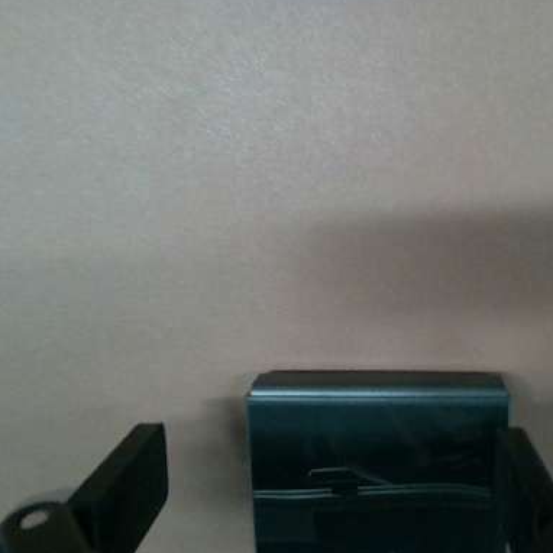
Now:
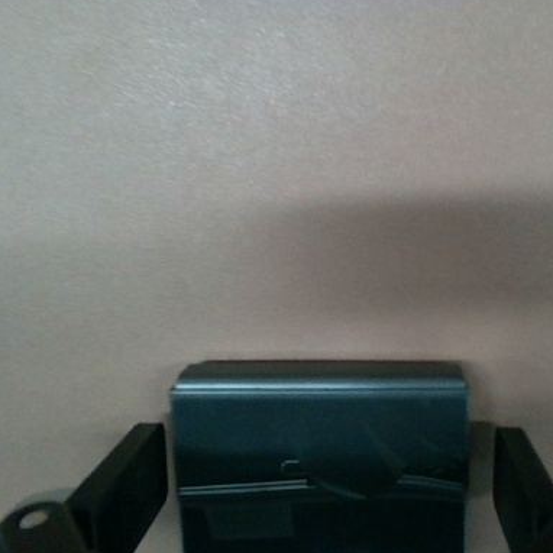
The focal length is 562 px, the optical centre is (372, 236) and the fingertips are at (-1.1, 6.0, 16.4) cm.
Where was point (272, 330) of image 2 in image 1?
[328, 342]
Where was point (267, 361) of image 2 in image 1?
[327, 371]
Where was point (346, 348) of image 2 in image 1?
[398, 358]
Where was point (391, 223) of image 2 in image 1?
[424, 237]
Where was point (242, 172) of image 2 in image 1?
[273, 185]
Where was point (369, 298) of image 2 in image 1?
[408, 310]
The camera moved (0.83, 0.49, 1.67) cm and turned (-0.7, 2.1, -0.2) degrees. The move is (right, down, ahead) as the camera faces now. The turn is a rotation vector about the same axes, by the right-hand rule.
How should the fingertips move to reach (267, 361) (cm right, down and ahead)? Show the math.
Match in image 1: (327, 371)
Lens distortion: small
Without the rotation = (327, 371) rotated by (0.7, -2.1, 0.2) degrees = (306, 364)
Parallax in x = 306 − 267 = 39 px
Pixels from centre = 306 − 372 = -66 px
Depth = (focal length × move right − pixels from centre × move ahead) / parallax = (562 × 0.83 − (-66) × 1.67) / 39 = (466.46 − (-110.22)) / 39 = 576.68 / 39 = 14.8 cm
Right of the camera = (x − centre x) × depth / focal length = (267 − 372) × 14.8 / 562 = -2.8 cm
Down from the camera = (y − centre y) × depth / focal length = (361 − 236) × 14.8 / 562 = 3.3 cm
Offset = (right, down, depth) − fingertips = (-2.8, 3.3, 14.8) − (-1.1, 6.0, 16.4) = (-1.7, -2.7, -1.6) cm
Between the fingers? no
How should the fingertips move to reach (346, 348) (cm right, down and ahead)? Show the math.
Match in image 1: (398, 358)
Lens distortion: small
Without the rotation = (398, 358) rotated by (0.7, -2.1, 0.2) degrees = (377, 351)
Parallax in x = 377 − 346 = 31 px
Pixels from centre = 377 − 372 = 5 px
Depth = (focal length × move right − pixels from centre × move ahead) / parallax = (562 × 0.83 − 5 × 1.67) / 31 = (466.46 − 8.35) / 31 = 458.11 / 31 = 14.8 cm
Right of the camera = (x − centre x) × depth / focal length = (346 − 372) × 14.8 / 562 = -0.7 cm
Down from the camera = (y − centre y) × depth / focal length = (348 − 236) × 14.8 / 562 = 2.9 cm
Offset = (right, down, depth) − fingertips = (-0.7, 2.9, 14.8) − (-1.1, 6.0, 16.4) = (0.4, -3.1, -1.6) cm
Between the fingers? no
